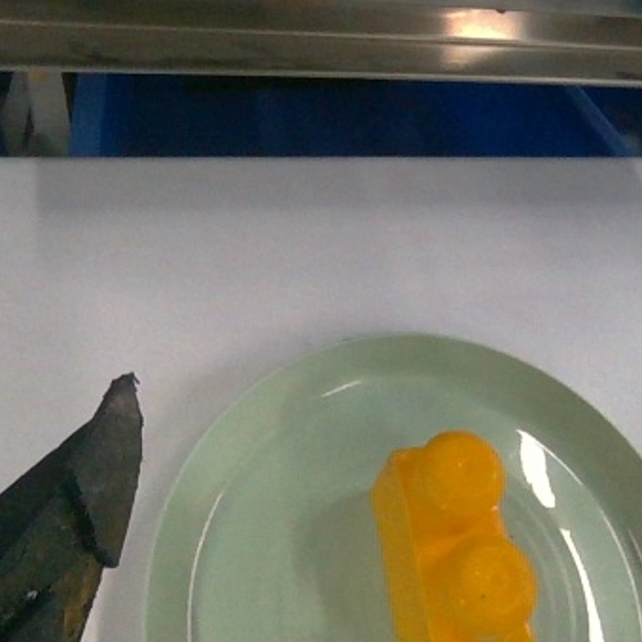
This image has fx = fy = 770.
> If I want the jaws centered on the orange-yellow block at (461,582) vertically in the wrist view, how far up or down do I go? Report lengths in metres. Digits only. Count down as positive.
0.103
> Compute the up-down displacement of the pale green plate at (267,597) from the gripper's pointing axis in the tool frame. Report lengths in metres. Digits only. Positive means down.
0.139
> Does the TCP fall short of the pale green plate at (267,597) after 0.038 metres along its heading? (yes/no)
yes
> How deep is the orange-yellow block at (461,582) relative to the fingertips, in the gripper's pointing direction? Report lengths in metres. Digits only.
0.058
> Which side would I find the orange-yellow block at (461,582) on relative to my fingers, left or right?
right
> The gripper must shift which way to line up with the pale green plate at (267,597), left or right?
left
